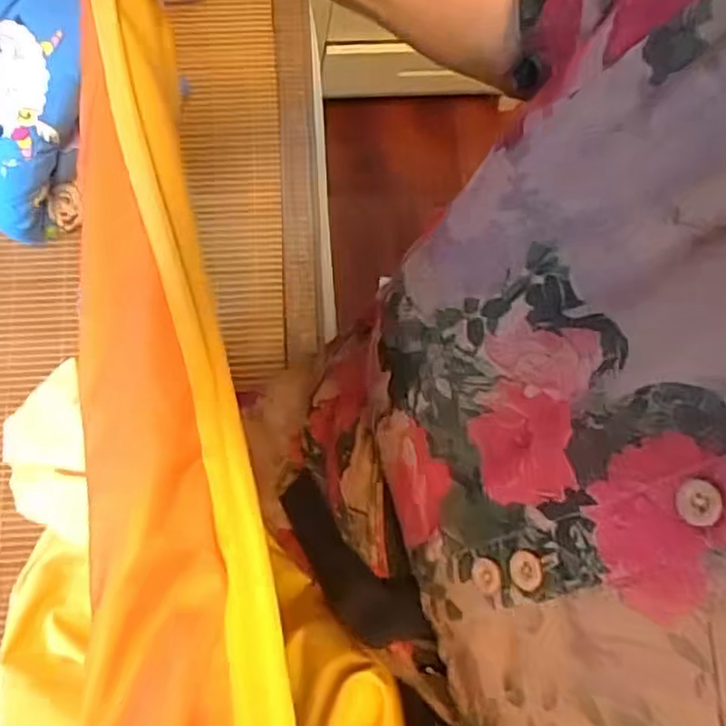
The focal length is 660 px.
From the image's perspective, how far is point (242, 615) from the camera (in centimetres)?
26.9

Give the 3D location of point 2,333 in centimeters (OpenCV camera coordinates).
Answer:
(-46.4, -3.6, 79.1)

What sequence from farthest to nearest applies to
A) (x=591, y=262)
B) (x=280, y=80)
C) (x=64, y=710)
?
(x=280, y=80), (x=64, y=710), (x=591, y=262)

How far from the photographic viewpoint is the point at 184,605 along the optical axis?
0.24 m

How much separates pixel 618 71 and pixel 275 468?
39.0cm

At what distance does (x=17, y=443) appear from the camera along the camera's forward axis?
0.65 meters

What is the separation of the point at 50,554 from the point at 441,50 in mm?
617

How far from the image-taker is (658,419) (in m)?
0.22

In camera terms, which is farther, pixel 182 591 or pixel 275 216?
pixel 275 216

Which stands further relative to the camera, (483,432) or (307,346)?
(307,346)

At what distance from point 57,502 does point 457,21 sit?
54.9 cm

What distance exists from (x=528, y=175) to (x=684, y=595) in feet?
0.46

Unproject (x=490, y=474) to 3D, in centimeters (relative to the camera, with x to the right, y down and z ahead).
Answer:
(4.5, 3.9, 26.3)

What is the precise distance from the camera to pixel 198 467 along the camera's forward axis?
256 millimetres

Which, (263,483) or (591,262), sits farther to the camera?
(263,483)

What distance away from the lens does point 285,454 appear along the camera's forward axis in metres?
0.54

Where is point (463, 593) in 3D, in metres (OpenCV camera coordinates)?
(0.036, 0.086, 0.280)

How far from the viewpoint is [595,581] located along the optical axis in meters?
0.24

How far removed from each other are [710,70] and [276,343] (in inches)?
26.36

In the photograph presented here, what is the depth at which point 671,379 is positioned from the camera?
0.21 metres

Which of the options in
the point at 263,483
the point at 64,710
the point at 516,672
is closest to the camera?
the point at 516,672

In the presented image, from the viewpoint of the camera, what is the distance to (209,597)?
0.25 metres

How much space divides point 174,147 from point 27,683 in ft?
2.07
